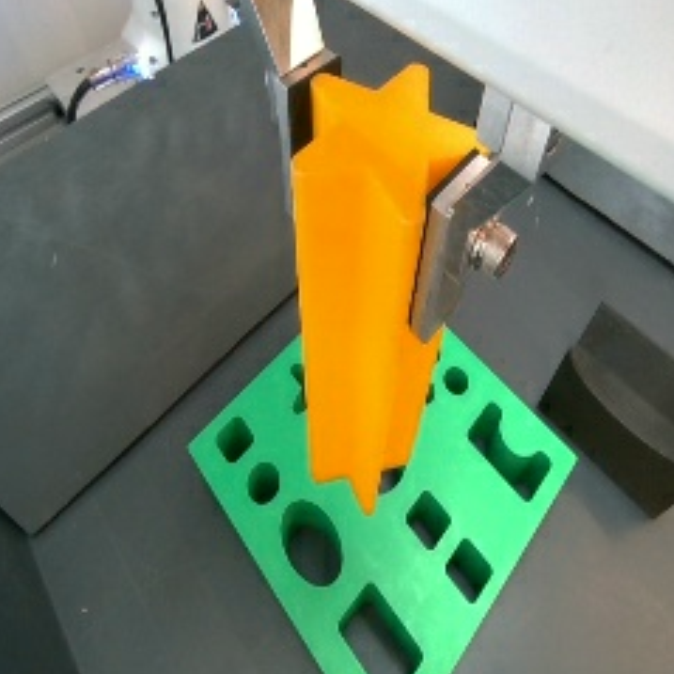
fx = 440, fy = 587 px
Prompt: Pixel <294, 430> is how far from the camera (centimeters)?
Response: about 37.2 centimeters

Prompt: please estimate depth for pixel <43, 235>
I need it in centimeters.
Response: about 36.6 centimeters

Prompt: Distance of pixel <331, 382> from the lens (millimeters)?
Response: about 174 millimeters

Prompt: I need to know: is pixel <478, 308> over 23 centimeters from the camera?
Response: yes

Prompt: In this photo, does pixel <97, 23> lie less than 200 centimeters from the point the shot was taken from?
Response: yes

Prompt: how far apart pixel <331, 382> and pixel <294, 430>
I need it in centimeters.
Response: about 20.5 centimeters

